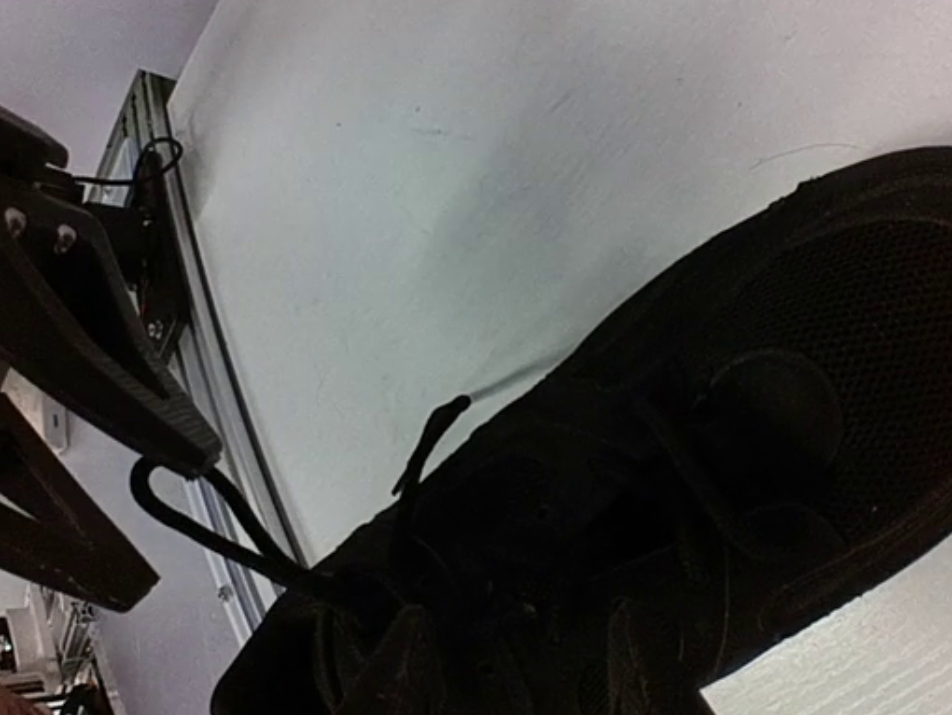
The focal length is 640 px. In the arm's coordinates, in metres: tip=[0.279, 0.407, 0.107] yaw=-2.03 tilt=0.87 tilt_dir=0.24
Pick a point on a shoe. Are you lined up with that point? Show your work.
Shoe: at (805, 404)
Going straight down, the gripper lands at: (623, 585)
Offset right in the image: about 0.033 m
Offset up in the image: about 0.035 m
Image right, in the arm's axes = (cos(yaw), sin(yaw)) = (cos(-2.03), sin(-2.03)) = (-0.443, -0.896)
Image up, in the arm's axes = (-sin(yaw), cos(yaw)) = (0.896, -0.443)
Move = offset right * image right + offset up * image up = 0.033 * (-0.443, -0.896) + 0.035 * (0.896, -0.443) = (0.017, -0.045) m
Goal = tip + move = (0.279, 0.407) + (0.017, -0.045) = (0.296, 0.362) m
Distance to move = sqrt(0.017^2 + (-0.045)^2) = 0.048 m
Lined up (within 0.02 m)? 0.048 >= 0.02, so no
